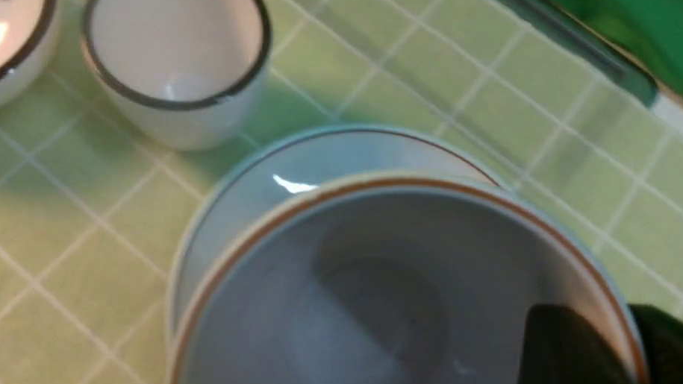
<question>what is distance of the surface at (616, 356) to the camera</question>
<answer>Looks like 100 mm.</answer>
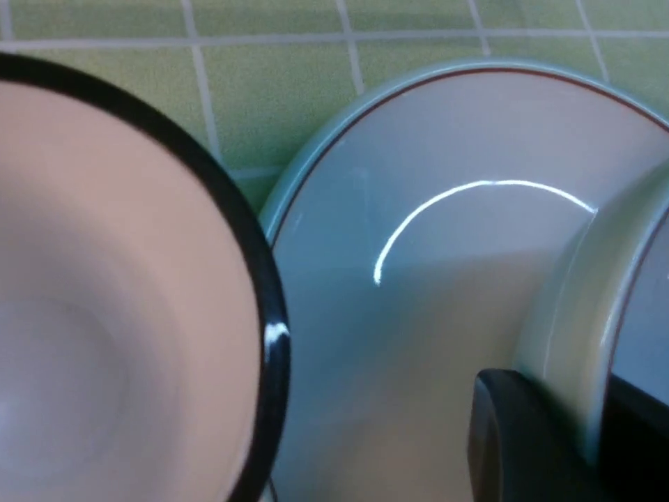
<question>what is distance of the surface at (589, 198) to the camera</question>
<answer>Looks like 185 mm.</answer>
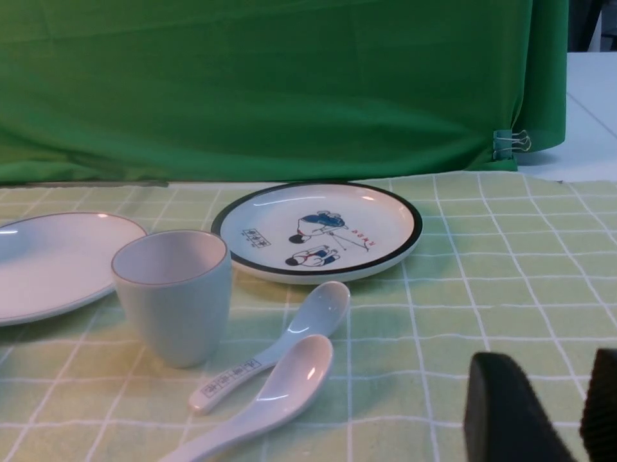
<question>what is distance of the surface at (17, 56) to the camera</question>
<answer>Looks like 657 mm.</answer>
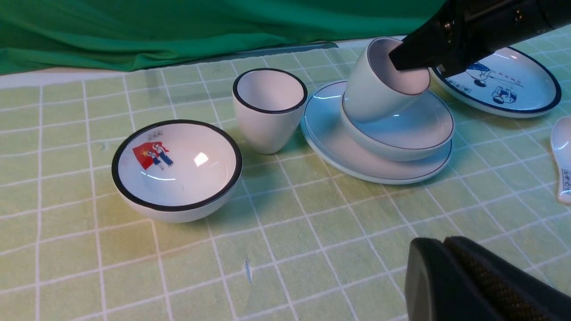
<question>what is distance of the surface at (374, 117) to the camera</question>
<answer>Looks like 434 mm.</answer>
